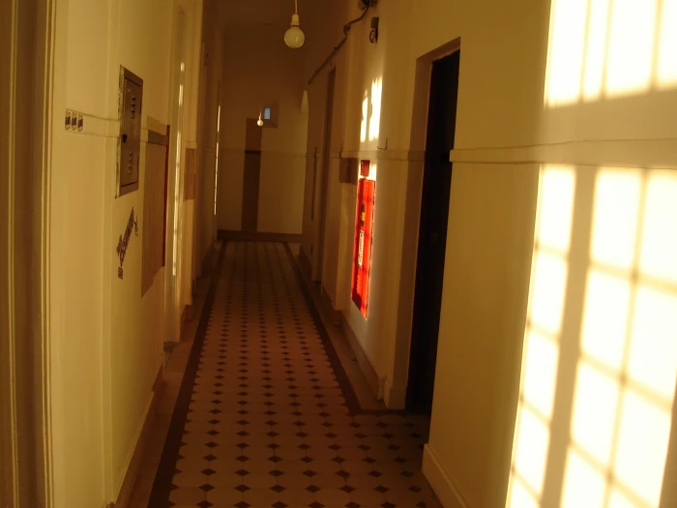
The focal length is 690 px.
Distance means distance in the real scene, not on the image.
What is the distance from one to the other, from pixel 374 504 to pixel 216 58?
1005 cm

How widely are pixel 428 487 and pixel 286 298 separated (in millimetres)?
5779

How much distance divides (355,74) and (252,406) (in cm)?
392

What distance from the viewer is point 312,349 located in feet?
24.1

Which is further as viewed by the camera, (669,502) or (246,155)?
(246,155)

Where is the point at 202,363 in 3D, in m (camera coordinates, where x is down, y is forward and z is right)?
(1.03, 6.54, -1.28)

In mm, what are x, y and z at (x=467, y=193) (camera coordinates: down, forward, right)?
(-343, 3904, 727)

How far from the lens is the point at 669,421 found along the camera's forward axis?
6.52ft

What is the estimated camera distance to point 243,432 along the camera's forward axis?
16.4 ft

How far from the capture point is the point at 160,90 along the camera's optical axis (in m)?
4.73

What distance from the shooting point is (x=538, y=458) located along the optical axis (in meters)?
2.82

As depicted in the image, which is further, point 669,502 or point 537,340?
point 537,340

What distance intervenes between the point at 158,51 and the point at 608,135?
124 inches

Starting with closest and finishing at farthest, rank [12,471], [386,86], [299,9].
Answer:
[12,471], [386,86], [299,9]

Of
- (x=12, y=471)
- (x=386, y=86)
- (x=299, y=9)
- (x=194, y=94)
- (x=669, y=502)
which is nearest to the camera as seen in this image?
(x=669, y=502)

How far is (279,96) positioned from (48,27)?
14212 mm

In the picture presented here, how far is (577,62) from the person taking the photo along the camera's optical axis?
2.63 meters

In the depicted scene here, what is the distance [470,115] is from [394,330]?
2145 mm

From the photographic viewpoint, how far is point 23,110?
7.12 feet

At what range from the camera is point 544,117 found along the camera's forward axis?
2.90 m

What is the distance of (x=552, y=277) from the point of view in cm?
277

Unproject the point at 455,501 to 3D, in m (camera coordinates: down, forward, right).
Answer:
(1.37, 3.84, 0.64)

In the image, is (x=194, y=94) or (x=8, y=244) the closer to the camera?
(x=8, y=244)
